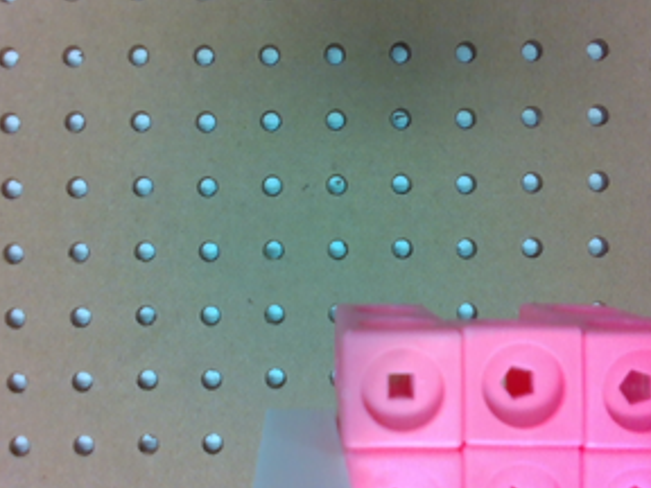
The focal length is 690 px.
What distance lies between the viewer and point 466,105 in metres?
0.269

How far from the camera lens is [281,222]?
0.888 ft

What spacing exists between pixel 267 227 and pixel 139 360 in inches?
2.87

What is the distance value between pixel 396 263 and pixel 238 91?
0.091 m

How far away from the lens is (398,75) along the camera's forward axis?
0.882ft

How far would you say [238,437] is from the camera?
0.275m

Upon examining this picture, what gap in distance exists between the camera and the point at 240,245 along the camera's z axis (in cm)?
27.1

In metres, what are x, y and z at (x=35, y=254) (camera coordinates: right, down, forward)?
(-0.113, 0.004, 0.272)

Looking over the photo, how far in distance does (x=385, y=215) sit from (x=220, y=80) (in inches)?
3.27

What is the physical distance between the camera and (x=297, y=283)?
0.272 meters

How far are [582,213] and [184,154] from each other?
15.6 cm

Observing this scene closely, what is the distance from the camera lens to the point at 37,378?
27.4 centimetres

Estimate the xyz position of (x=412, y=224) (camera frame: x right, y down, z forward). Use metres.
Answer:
(0.034, -0.008, 0.271)

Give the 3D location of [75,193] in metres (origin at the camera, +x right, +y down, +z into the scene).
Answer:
(-0.098, -0.020, 0.273)

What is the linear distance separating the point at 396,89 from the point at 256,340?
4.42 inches

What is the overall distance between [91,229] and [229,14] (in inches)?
3.90

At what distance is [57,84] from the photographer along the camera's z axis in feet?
0.884

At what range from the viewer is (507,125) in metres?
0.269
